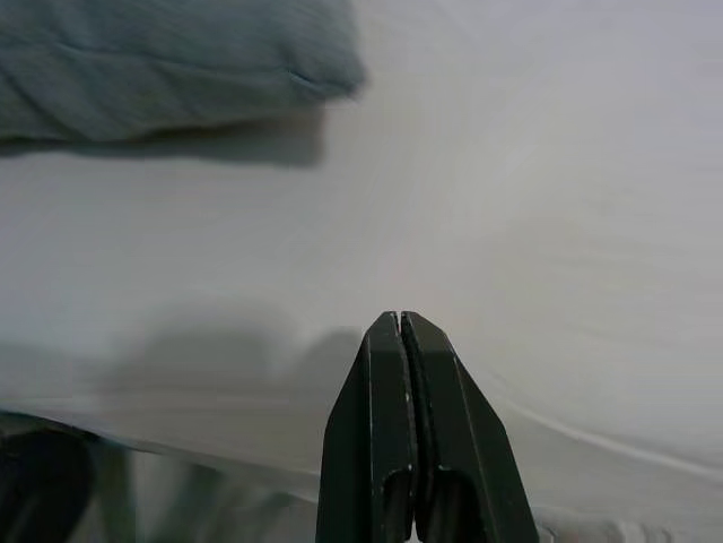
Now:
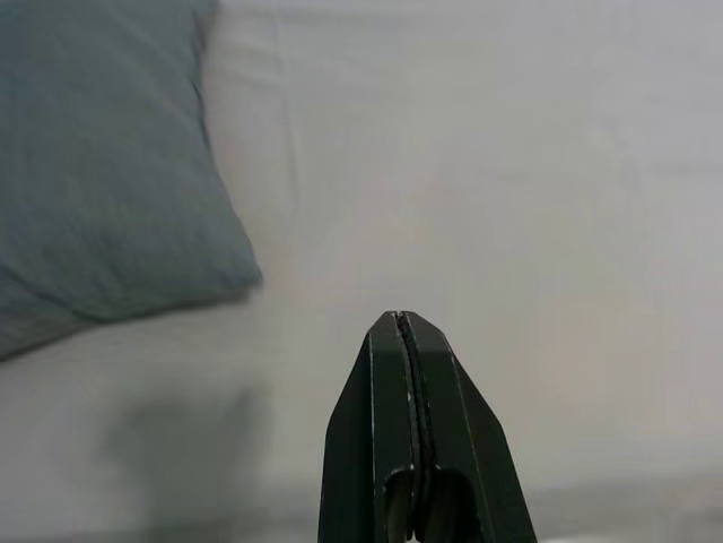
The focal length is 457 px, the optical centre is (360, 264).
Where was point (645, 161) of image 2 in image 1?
out of view
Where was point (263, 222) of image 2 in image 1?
out of view
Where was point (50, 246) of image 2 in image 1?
out of view
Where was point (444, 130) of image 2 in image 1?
out of view
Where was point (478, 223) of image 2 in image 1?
out of view
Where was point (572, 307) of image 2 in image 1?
out of view
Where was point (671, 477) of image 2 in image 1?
out of view
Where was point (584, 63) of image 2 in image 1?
out of view
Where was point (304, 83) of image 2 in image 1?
out of view
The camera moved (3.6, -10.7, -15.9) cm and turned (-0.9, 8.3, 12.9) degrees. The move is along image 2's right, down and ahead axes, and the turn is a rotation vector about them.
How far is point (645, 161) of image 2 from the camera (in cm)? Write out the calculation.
In image 1: out of view, so can't triangulate
Estimated depth ≈ 35.7 cm
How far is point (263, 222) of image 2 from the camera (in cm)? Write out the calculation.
In image 1: out of view, so can't triangulate
Estimated depth ≈ 35.3 cm
